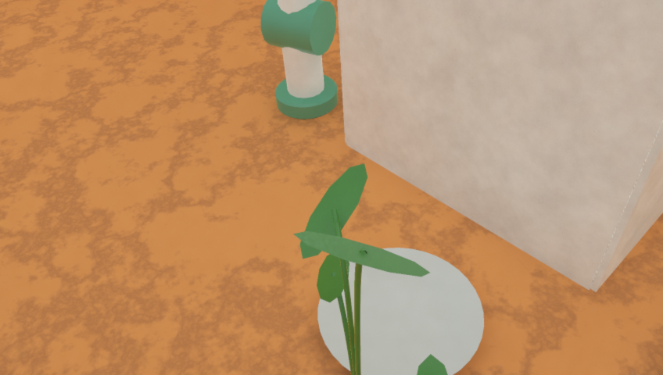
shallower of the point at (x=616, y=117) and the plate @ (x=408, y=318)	The point at (x=616, y=117)
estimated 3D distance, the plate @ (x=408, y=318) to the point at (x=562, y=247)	229 mm
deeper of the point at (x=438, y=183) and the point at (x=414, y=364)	The point at (x=438, y=183)
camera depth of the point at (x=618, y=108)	561 mm
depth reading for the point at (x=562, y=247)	718 mm
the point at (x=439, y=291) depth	726 mm
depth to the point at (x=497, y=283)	739 mm
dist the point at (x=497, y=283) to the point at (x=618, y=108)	289 mm
